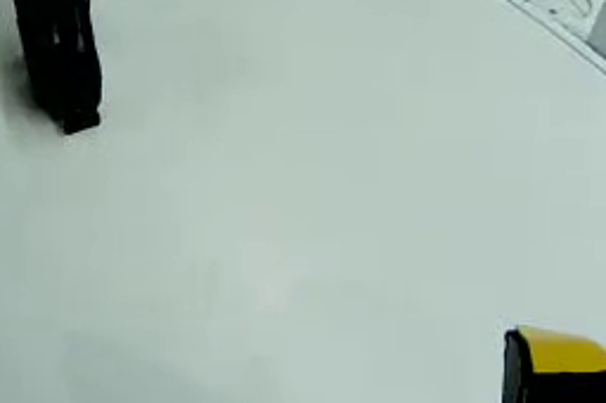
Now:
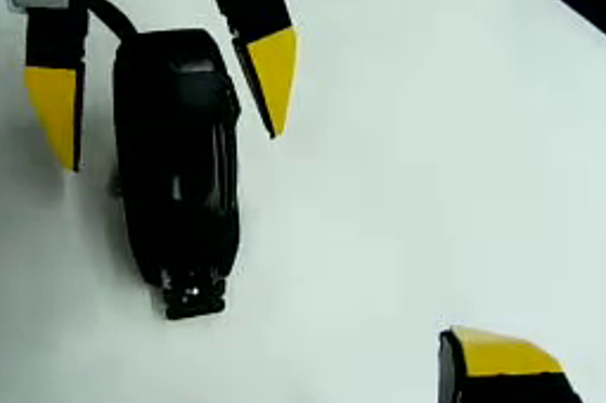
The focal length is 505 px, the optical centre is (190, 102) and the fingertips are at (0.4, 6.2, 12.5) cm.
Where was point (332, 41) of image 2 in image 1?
out of view
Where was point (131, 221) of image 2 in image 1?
[32, 78]
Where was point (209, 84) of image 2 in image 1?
out of view
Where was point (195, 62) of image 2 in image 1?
out of view
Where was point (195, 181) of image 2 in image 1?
[66, 28]
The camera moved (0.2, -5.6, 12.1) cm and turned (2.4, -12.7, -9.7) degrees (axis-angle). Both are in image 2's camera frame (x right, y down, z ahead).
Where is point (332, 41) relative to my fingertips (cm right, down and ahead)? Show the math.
Same point in image 1: out of view, so can't triangulate
Estimated depth ≈ 34.7 cm
Right of the camera ≈ 10.1 cm
Down from the camera ≈ -4.3 cm
From the fingertips = (right, down, depth) − fingertips = (10.1, -4.3, 34.7) − (0.4, 6.2, 12.5) = (9.7, -10.5, 22.2) cm
Between the fingers? no
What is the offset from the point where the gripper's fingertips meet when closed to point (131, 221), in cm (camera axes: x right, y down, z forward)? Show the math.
Same point in image 1: (32, 78)
Lens distortion: small
Corrected for the turn = (32, 78) rotated by (-2.4, 12.7, 9.7) degrees = (153, 84)
Shift in y = 84 − 221 = -137 px
Pixels from centre = 84 − 102 = -18 px
Depth = (focal length × move down − pixels from centre × move ahead) / shift = (505 × (-5.6) − (-18) × 12.1) / (-137) = (-2828 − (-217.8)) / (-137) = -2610.2 / (-137) = 19.1 cm
Right of the camera = (x − centre x) × depth / focal length = (131 − 190) × 19.1 / 505 = -2.2 cm
Down from the camera = (y − centre y) × depth / focal length = (221 − 102) × 19.1 / 505 = 4.5 cm
From the fingertips = (right, down, depth) − fingertips = (-2.2, 4.5, 19.1) − (0.4, 6.2, 12.5) = (-2.6, -1.7, 6.6) cm
Between the fingers? no
